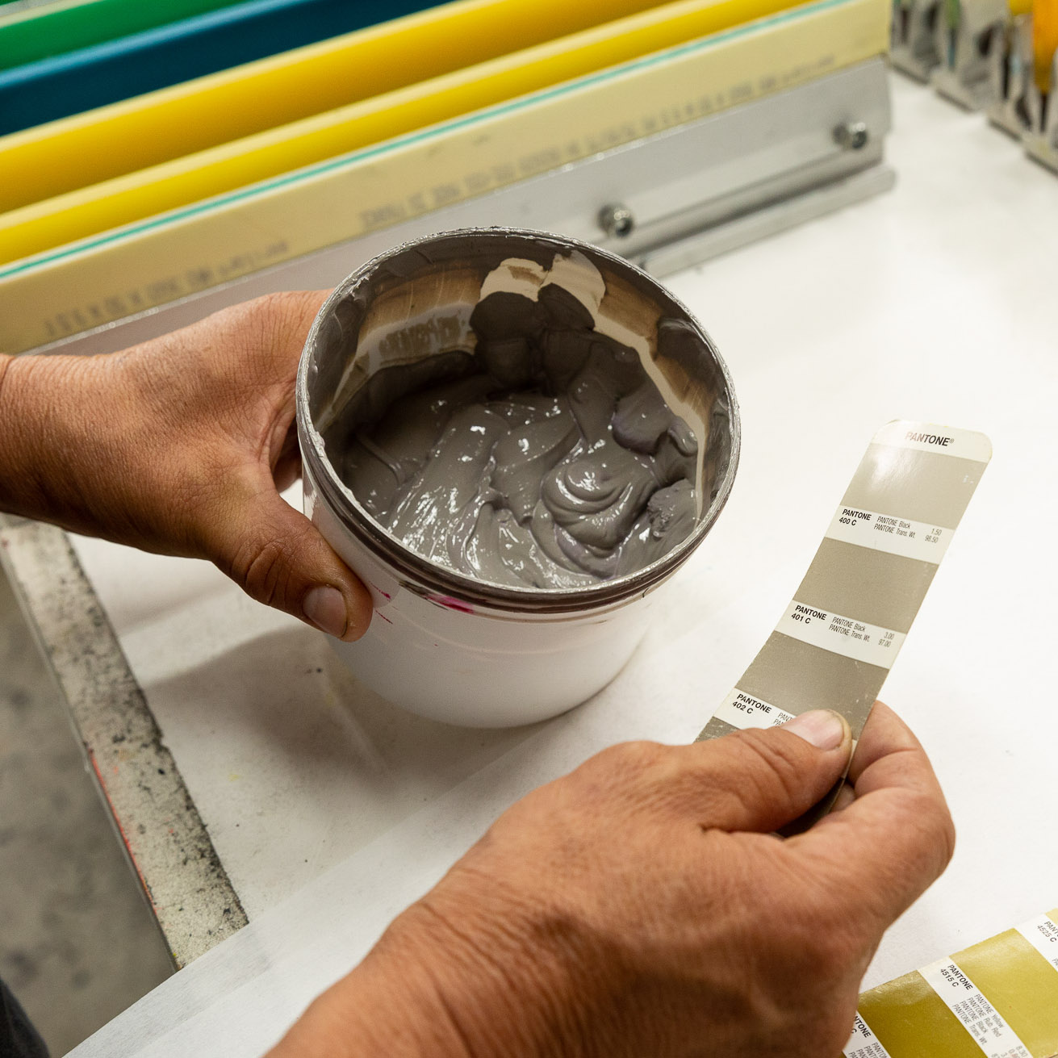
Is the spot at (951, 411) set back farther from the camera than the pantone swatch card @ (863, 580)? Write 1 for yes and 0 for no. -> 1
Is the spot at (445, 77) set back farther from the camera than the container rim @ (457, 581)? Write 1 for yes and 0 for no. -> 1
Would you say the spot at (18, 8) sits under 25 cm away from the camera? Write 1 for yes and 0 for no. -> 0
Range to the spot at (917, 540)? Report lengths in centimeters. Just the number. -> 48.4
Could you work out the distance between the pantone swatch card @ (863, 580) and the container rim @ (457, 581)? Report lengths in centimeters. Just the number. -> 14.8
